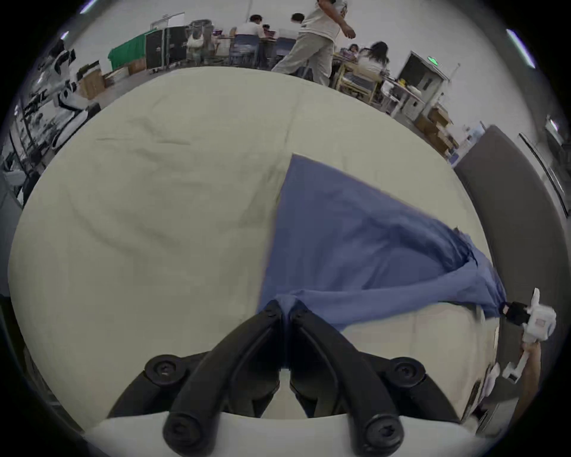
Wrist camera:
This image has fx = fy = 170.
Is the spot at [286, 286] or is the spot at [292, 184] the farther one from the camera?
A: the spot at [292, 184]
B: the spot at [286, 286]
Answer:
A
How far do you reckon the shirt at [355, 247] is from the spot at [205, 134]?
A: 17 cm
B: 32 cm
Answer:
B
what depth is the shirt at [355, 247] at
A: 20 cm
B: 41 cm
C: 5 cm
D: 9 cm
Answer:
A
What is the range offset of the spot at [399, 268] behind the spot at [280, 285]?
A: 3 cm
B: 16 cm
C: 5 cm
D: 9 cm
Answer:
A
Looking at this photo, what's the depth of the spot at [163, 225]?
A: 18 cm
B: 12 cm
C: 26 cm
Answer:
A
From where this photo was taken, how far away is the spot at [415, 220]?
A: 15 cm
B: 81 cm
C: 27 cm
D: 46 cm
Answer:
C
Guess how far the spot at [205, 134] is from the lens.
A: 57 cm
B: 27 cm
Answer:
B
